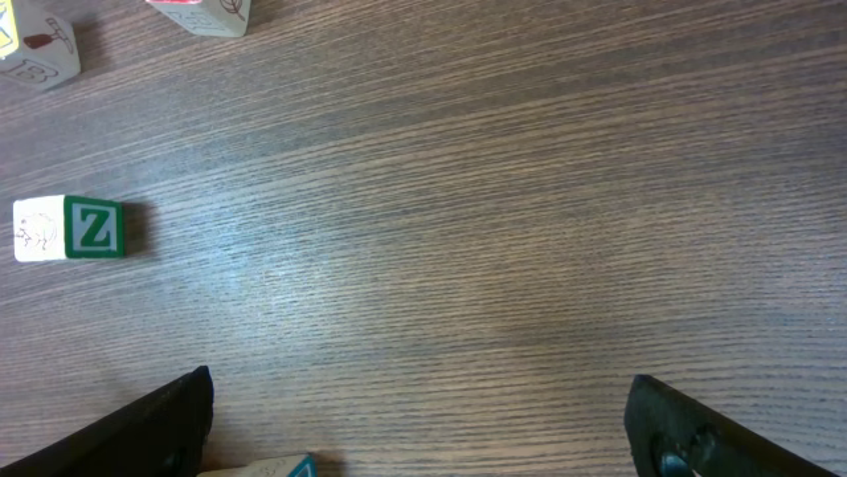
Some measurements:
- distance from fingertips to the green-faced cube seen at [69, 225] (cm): 19.4
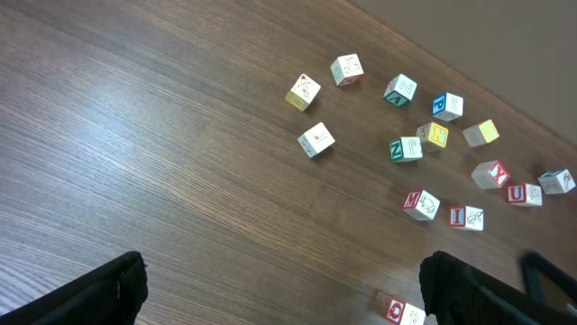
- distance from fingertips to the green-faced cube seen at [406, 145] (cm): 34.0
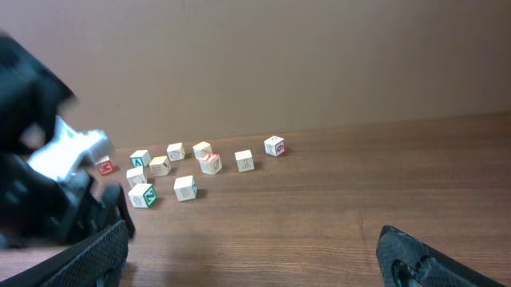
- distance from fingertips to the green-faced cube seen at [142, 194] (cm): 37.9
